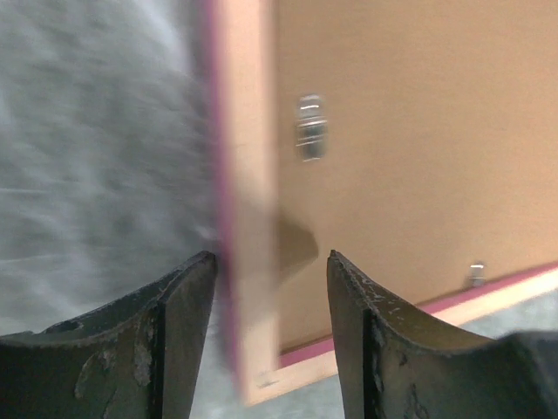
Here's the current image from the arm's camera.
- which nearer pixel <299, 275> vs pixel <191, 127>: pixel <191, 127>
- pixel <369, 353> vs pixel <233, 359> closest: pixel <369, 353>
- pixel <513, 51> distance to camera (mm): 183
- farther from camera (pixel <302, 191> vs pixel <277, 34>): pixel <302, 191>
